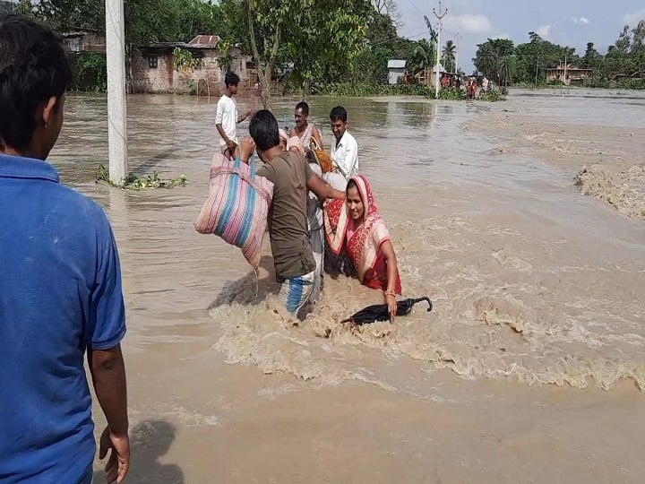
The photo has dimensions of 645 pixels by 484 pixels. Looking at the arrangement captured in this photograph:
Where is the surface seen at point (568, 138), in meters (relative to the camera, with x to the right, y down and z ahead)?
(7.37, -3.10, 19.06)

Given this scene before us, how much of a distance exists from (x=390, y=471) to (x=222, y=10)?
8917mm

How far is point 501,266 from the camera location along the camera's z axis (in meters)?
6.24

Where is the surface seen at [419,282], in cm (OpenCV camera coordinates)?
(88, 37, 575)

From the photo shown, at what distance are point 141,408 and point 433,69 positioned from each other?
53.2m

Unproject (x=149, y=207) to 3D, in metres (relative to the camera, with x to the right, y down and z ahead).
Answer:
(-2.26, -0.45, 8.30)

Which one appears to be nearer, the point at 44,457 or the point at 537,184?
the point at 44,457

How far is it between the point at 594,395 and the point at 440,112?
92.1 feet

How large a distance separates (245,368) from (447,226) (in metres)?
4.22

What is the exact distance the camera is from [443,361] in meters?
4.21

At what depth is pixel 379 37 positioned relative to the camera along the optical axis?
61406 mm

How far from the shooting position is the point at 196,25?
51375 mm

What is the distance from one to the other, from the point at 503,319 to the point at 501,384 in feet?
3.37

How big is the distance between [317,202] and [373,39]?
192 ft

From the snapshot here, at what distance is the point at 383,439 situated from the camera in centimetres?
327

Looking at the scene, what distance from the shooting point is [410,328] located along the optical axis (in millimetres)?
4574

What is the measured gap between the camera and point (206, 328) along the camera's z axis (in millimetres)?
4641

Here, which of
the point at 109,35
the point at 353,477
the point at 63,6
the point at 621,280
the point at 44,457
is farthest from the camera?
the point at 63,6

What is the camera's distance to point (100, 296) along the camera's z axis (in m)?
1.53

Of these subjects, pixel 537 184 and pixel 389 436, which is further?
pixel 537 184

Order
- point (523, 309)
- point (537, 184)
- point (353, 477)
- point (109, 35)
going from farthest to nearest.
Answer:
point (537, 184), point (109, 35), point (523, 309), point (353, 477)

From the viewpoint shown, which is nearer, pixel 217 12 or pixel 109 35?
pixel 109 35

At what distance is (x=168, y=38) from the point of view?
4366 cm
